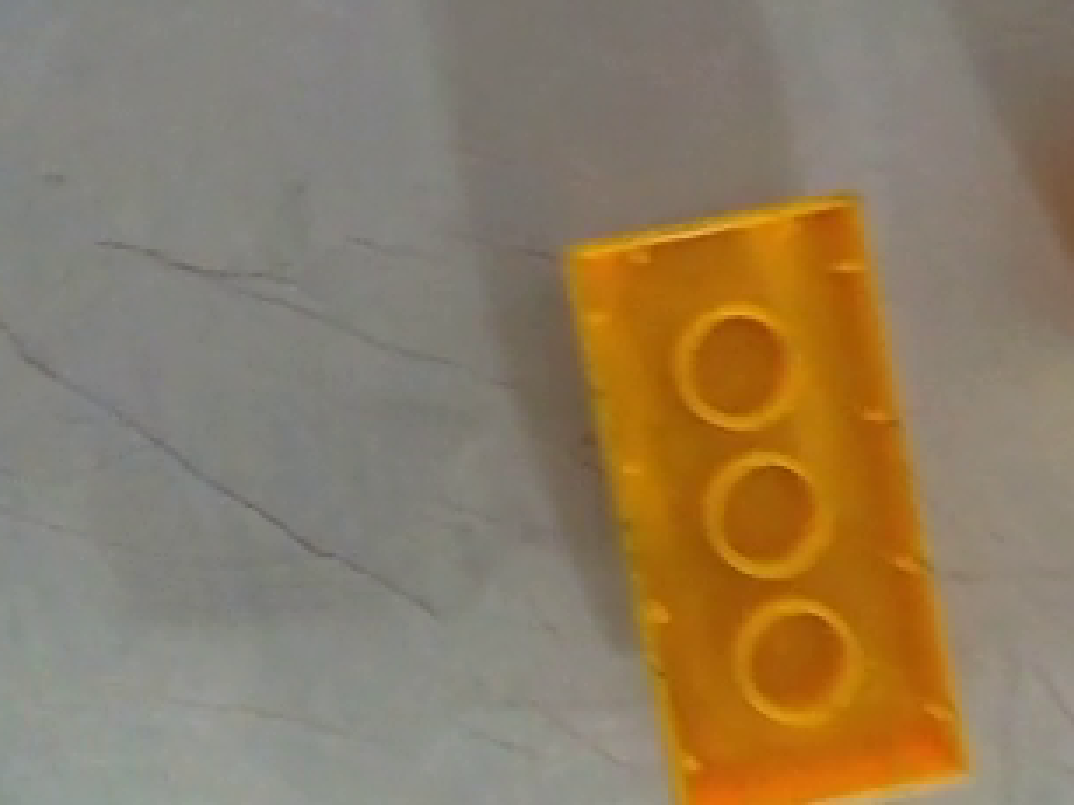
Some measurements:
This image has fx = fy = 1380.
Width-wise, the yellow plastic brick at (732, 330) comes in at 3 centimeters.
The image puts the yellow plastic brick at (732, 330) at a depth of 15 centimeters.
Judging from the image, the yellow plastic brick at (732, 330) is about 6 centimeters long.
